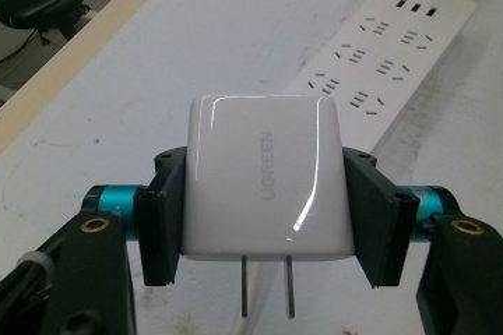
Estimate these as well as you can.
**Filling the blank in 'the power strip @ column 370, row 66 is to the ___ of the white plug adapter @ column 268, row 212', which word makes it true, right or left?**
Right.

**Treated as a south-up map, would the white plug adapter @ column 268, row 212 lie to the north of the power strip @ column 370, row 66?**
Yes.

**Printed on a clear overhead transparency and flipped over, which side of the power strip @ column 370, row 66 would the white plug adapter @ column 268, row 212 show up on, left or right?**
Right.

